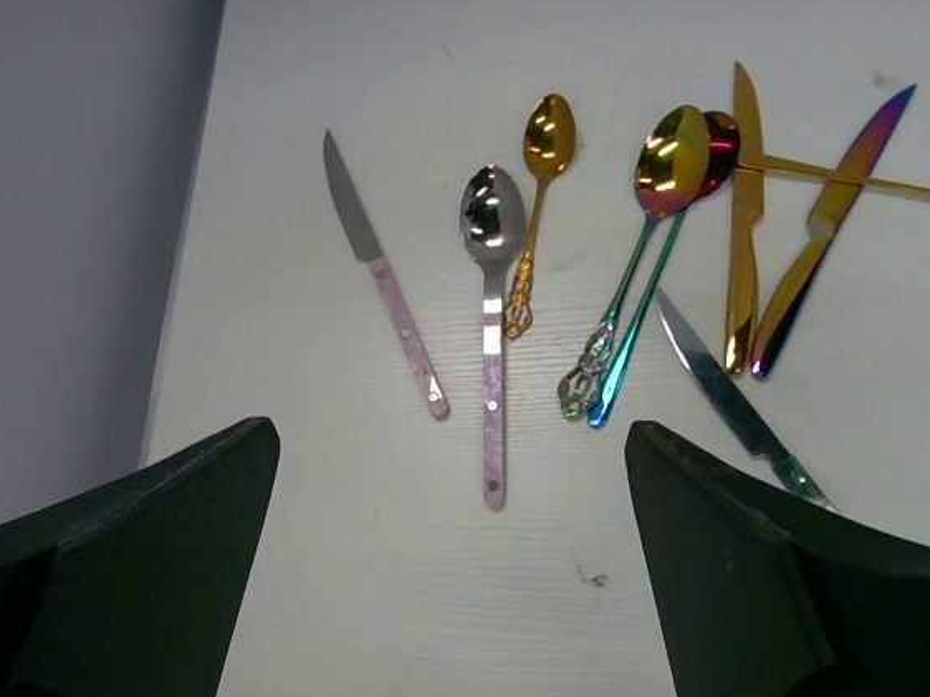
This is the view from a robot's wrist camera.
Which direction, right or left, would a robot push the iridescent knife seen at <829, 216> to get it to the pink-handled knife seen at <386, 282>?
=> left
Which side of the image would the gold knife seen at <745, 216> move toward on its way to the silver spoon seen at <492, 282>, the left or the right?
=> left
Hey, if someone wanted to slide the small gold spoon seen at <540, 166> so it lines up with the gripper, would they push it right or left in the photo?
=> left
